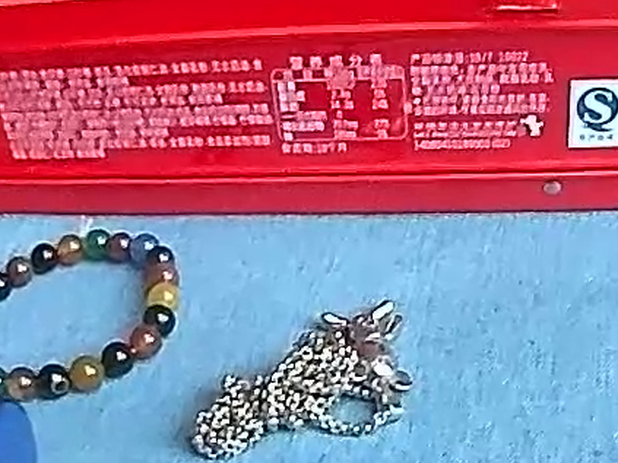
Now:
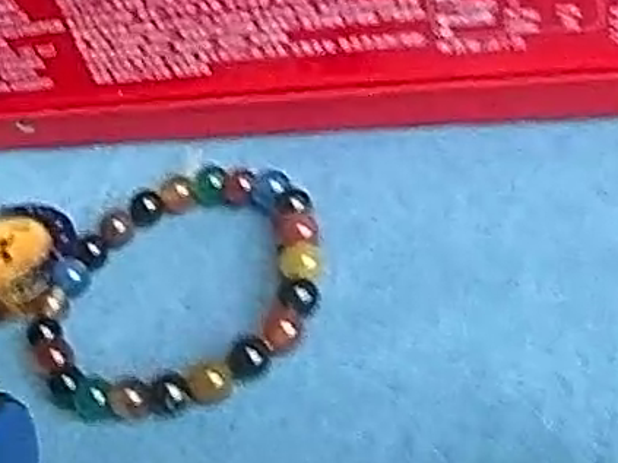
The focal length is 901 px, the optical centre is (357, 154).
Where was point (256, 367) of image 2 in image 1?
[122, 364]
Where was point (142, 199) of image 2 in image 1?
[41, 250]
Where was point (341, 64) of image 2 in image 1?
[206, 157]
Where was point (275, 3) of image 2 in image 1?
[161, 104]
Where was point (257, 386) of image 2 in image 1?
[124, 381]
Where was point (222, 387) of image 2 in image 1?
[95, 378]
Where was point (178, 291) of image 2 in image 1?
[65, 319]
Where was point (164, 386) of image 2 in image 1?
[49, 374]
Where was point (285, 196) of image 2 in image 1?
[154, 252]
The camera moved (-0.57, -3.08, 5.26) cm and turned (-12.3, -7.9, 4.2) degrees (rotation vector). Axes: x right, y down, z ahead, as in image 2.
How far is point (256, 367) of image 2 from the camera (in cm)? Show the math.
Match in image 1: (122, 364)
Lens distortion: too large to triangulate
Estimated depth: about 15.7 cm
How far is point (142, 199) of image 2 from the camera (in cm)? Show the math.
Match in image 1: (41, 250)
Lens distortion: too large to triangulate
Estimated depth: about 19.5 cm
